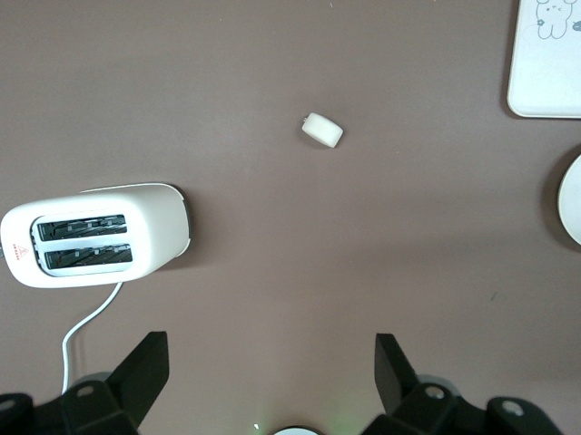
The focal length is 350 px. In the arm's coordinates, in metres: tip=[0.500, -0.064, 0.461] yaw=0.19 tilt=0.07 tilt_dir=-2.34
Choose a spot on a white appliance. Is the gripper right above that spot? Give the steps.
White appliance: at (107, 235)
Where the gripper would land: (303, 222)
Offset right in the image ≈ -0.270 m
Offset up in the image ≈ 0.006 m (measured in the arm's xy plane; from this camera angle, the point appears below the landing spot)
Image right, in the arm's axes = (cos(yaw), sin(yaw)) = (cos(0.19), sin(0.19)) = (0.982, 0.189)
Image up, in the arm's axes = (-sin(yaw), cos(yaw)) = (-0.189, 0.982)
Move = offset right × image right + offset up × image up = -0.270 × (0.982, 0.189) + 0.006 × (-0.189, 0.982) = (-0.266, -0.045) m
New position = tip + move = (0.500, -0.064) + (-0.266, -0.045) = (0.234, -0.109) m
Length of the move = √((-0.266)² + (-0.045)²) = 0.270 m
Lined up (within 0.02 m)? 0.270 ≥ 0.02, so no
